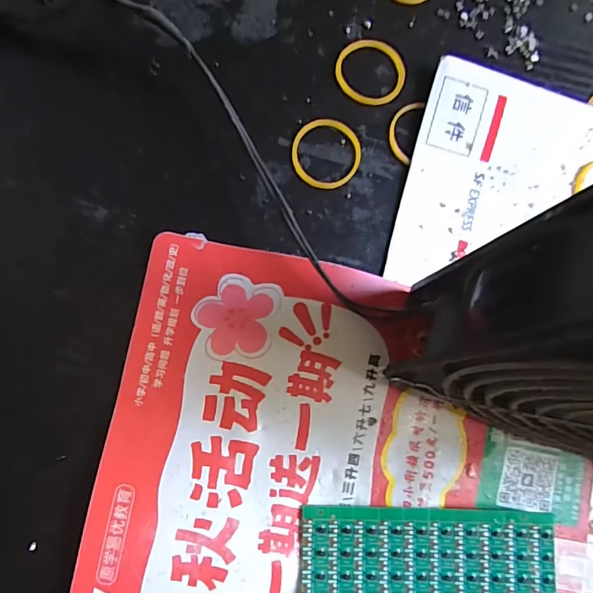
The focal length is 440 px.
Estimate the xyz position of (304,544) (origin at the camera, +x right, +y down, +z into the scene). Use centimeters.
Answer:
(0.3, 9.6, 16.2)

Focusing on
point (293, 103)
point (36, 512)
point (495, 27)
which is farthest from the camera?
point (495, 27)

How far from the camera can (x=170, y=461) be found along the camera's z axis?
0.512 ft

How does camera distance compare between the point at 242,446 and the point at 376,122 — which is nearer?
the point at 242,446

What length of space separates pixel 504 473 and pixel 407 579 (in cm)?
5.9

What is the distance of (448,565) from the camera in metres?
0.17

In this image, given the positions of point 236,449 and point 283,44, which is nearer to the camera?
point 236,449

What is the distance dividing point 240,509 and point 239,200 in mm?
125

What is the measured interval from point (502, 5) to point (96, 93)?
0.623 ft

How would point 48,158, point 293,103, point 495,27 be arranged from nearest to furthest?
point 48,158, point 293,103, point 495,27

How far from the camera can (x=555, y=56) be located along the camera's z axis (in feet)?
0.79

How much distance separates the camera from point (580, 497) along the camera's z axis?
0.19 m

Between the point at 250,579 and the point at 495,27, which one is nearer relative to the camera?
the point at 250,579

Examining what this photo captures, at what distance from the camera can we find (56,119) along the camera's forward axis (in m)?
0.18

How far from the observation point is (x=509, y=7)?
0.24m

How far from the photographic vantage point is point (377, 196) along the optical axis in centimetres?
20.5

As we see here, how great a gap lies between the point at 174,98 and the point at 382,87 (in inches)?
3.63

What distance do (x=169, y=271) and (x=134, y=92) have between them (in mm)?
79

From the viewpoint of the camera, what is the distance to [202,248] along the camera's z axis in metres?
0.18

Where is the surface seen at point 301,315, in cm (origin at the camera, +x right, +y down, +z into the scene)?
(0.1, 0.8, 17.8)

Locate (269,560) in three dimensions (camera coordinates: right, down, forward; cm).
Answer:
(-1.0, 10.0, 15.7)

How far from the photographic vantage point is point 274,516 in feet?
0.53

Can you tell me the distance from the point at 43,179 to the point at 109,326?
0.07 m
